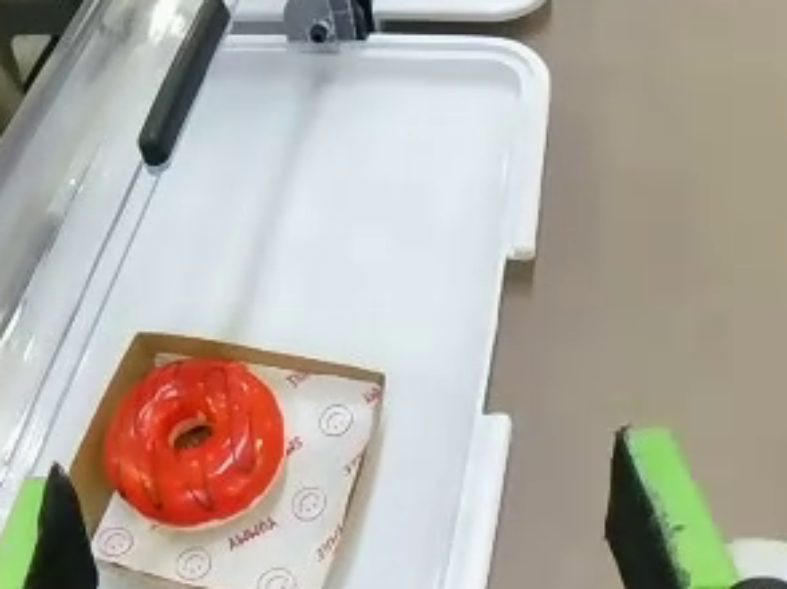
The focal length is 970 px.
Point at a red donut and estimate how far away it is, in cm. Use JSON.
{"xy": [194, 448], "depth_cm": 47.0}
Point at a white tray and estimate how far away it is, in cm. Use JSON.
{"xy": [389, 151], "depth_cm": 61.4}
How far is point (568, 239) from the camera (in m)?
0.547
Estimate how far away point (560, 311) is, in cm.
51.6
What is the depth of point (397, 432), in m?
0.486
